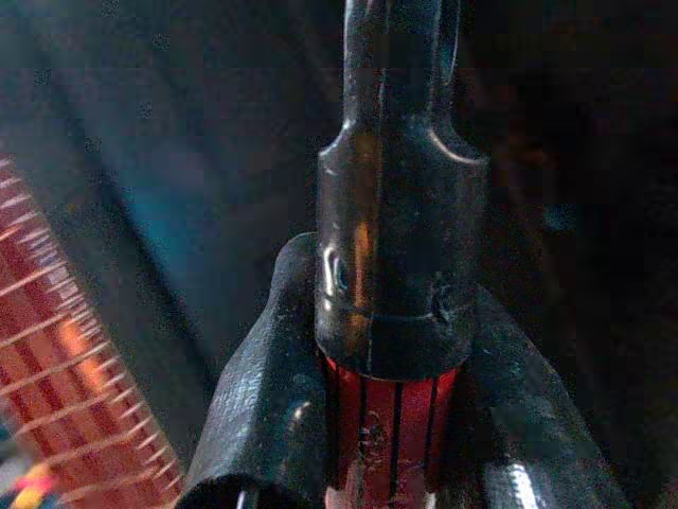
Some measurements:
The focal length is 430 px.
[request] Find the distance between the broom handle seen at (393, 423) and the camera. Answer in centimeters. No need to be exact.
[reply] 6 centimeters
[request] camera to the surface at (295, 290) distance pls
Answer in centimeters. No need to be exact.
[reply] 7 centimeters
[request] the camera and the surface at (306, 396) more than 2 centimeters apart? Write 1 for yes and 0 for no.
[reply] 1
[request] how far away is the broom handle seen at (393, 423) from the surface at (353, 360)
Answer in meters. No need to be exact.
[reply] 0.01 meters
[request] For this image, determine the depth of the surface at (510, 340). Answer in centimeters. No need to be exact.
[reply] 7 centimeters
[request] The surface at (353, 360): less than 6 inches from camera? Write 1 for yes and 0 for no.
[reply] 1
